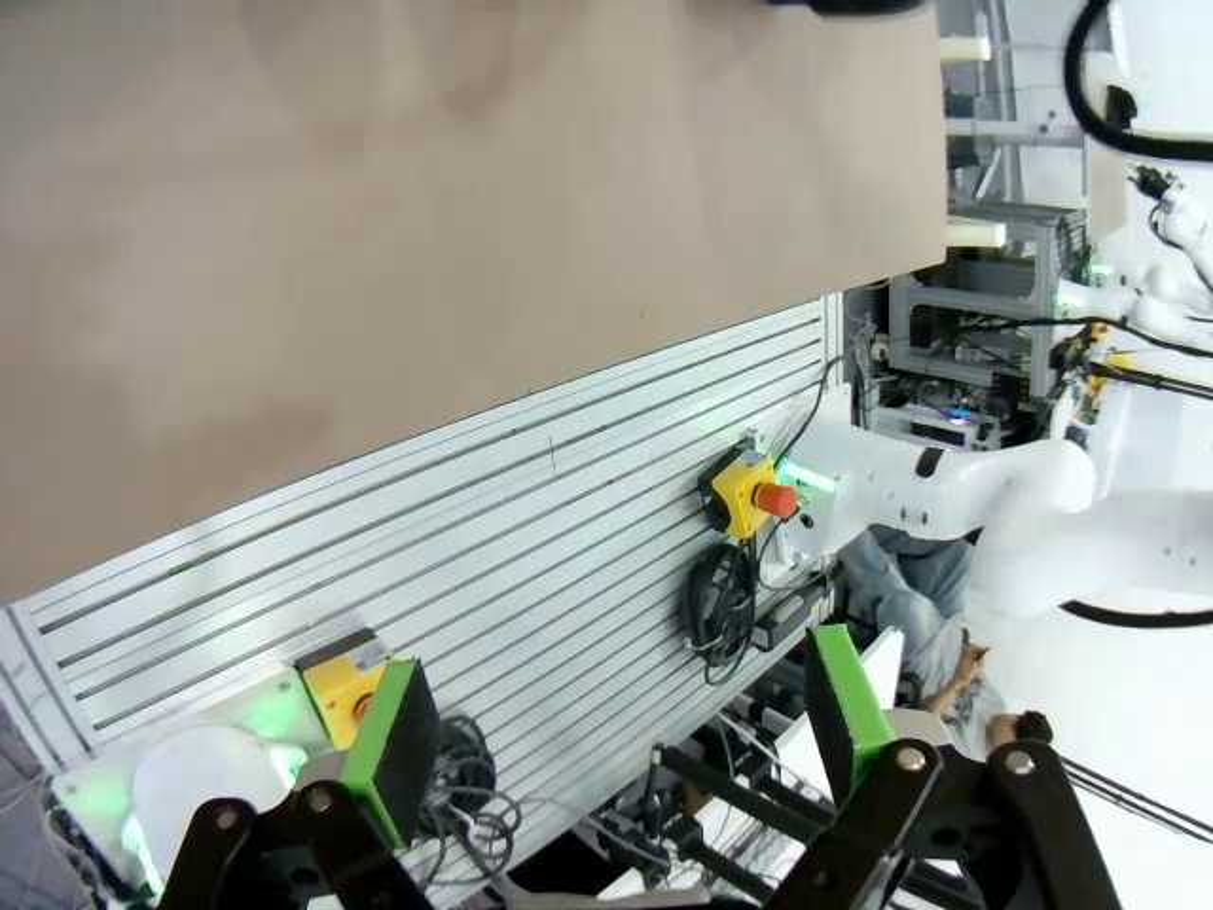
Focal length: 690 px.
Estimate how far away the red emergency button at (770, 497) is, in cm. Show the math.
Actual span ≈ 5.3 cm
Edge pixels: (754, 492), (797, 507)
Span in the image = sqrt((797 - 754)^2 + (507 - 492)^2) = 46 px
Depth = focal length * actual span / span in the image = 690 * 5.3 / 46 = 79.5 cm
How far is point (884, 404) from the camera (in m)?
2.797
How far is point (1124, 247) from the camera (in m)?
2.632
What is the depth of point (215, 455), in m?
0.313
